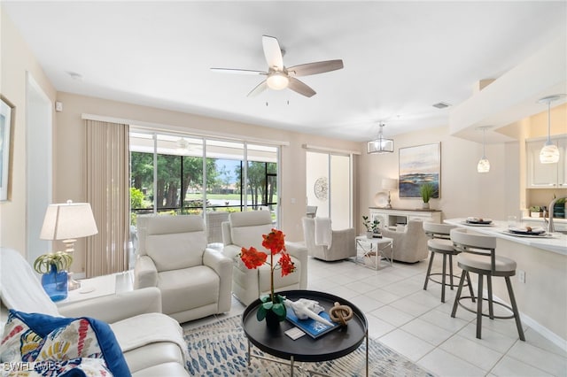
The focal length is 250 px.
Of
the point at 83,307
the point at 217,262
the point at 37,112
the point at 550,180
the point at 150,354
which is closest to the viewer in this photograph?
the point at 150,354

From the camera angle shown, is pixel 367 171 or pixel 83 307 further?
pixel 367 171

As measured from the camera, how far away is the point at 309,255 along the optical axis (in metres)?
4.95

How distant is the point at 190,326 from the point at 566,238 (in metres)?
3.51

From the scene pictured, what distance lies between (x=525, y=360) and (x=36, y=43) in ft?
16.3

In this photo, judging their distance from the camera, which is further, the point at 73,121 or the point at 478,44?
the point at 73,121

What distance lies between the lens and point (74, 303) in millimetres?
1653

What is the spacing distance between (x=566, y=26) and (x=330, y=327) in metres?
3.02

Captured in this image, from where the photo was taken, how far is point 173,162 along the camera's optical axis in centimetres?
444

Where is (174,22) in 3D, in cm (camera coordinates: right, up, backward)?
(-89, 136, -208)

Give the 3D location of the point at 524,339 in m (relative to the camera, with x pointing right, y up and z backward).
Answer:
(2.11, -1.32, -2.22)

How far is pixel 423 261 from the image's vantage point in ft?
15.1

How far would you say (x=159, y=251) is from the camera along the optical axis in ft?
9.00

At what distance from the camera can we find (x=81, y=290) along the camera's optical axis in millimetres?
2002

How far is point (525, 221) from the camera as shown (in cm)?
388

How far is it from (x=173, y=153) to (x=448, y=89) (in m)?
4.32

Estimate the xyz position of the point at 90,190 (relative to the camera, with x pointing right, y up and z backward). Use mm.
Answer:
(-2769, -32, -3660)

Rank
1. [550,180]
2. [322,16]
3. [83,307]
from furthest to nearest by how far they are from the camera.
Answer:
[550,180], [322,16], [83,307]

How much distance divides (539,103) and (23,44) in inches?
186

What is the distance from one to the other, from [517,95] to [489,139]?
6.12 ft

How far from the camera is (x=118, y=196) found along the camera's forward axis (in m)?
3.85

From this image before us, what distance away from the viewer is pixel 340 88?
3.40 metres

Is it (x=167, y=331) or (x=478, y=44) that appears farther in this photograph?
(x=478, y=44)
